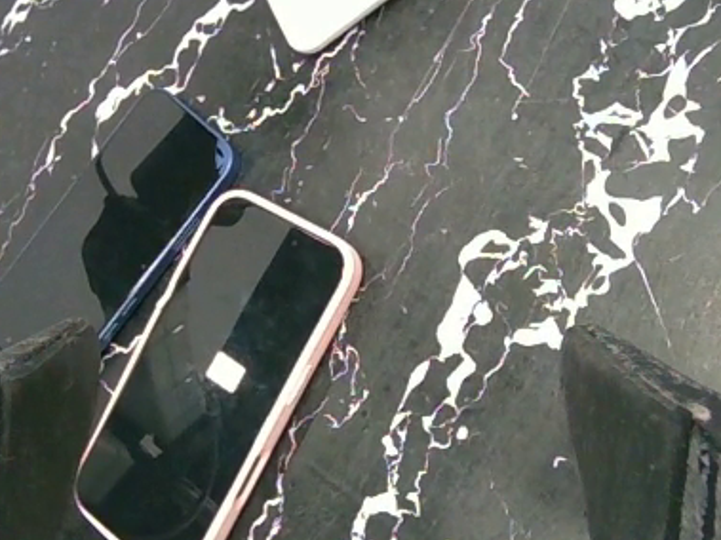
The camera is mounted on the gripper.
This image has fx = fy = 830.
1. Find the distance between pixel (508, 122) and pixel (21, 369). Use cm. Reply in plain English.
Measured in 3D, the distance from pixel (508, 122) to pixel (21, 369) is 23.4 centimetres.
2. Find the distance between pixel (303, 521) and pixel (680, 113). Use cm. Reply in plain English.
Measured in 3D, the distance from pixel (303, 521) to pixel (680, 113) is 20.3 centimetres.
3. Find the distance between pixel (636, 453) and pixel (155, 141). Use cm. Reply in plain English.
Measured in 3D, the distance from pixel (636, 453) to pixel (155, 141) is 31.6 centimetres.
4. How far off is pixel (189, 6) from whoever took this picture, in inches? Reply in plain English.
The estimated depth of pixel (189, 6) from the camera is 15.9 inches.
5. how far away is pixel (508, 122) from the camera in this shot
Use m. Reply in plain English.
The camera is separated from pixel (508, 122) by 0.314 metres.
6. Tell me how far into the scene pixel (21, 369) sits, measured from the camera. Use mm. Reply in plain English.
The range from the camera to pixel (21, 369) is 117 millimetres.
